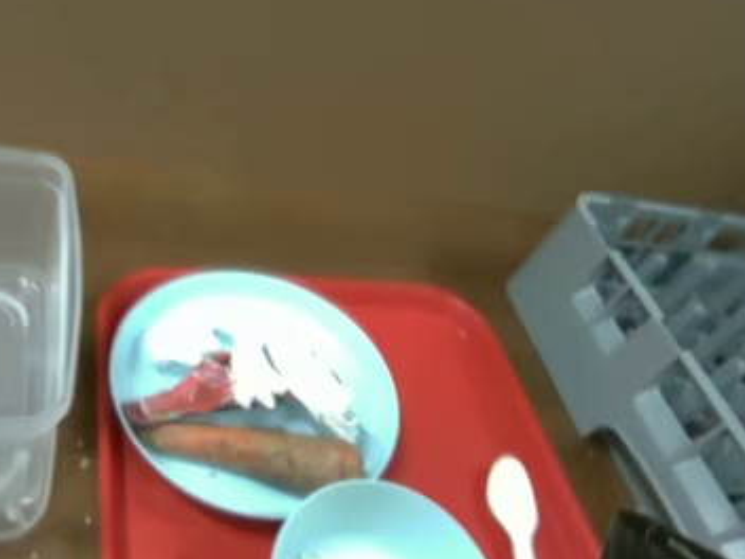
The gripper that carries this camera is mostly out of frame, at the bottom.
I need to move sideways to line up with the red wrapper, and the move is 4.1 cm to the left.
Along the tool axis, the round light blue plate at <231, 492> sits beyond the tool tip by 23.1 cm.
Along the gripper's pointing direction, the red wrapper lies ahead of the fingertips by 27.0 cm.
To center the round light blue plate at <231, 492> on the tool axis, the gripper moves 2.3 cm to the left and 19.5 cm down.
